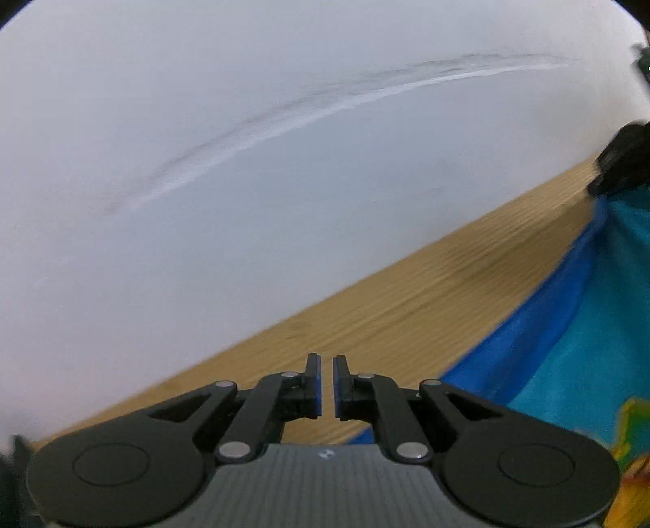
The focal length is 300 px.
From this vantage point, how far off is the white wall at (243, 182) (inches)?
It's 8.0 inches away.

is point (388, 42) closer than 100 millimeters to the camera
No.

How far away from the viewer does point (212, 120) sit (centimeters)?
Roughly 17.7 centimeters.

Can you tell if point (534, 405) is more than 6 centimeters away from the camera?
Yes.

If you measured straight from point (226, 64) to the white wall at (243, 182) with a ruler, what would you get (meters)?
They're about 0.090 meters apart.

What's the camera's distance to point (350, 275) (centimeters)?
It's roughly 26.3 centimeters from the lens.

